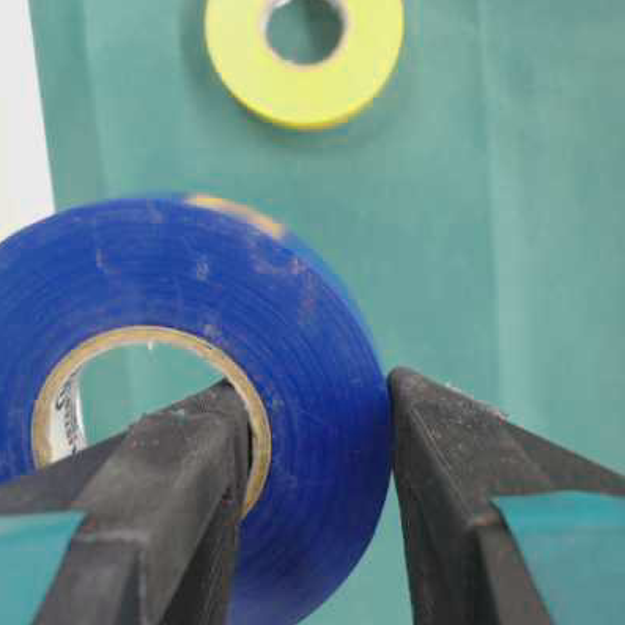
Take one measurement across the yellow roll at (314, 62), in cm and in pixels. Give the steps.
Actual span ~ 7.0 cm
Edge pixels: (213, 62), (395, 62)
Span in pixels = 395 - 213 = 182 px
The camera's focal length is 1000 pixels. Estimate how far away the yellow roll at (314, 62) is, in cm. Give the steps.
Distance from the camera = focal length * actual span / span in pixels = 1000 * 7.0 / 182 = 38.5 cm
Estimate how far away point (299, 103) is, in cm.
38.6
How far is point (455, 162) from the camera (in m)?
0.41
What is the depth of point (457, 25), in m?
0.40
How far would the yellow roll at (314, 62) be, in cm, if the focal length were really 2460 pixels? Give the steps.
Distance from the camera = focal length * actual span / span in pixels = 2460 * 7.0 / 182 = 94.6 cm
